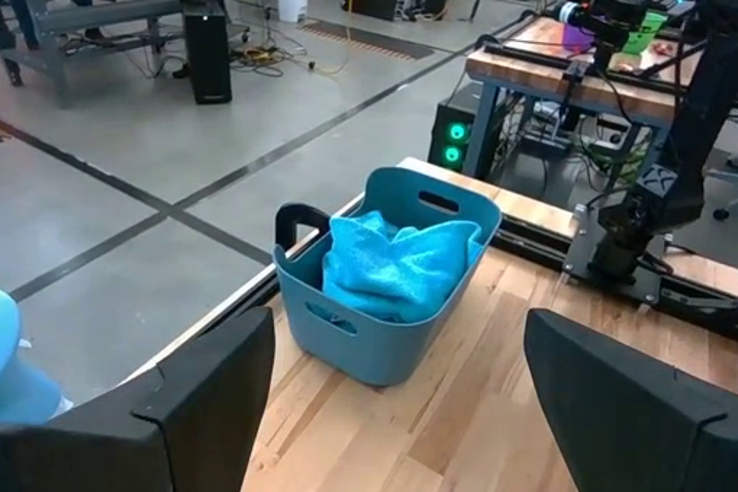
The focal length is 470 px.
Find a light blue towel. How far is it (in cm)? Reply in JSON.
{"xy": [396, 267], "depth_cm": 54.1}
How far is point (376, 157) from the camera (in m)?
2.86
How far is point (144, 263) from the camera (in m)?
1.91
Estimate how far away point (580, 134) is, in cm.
263.6
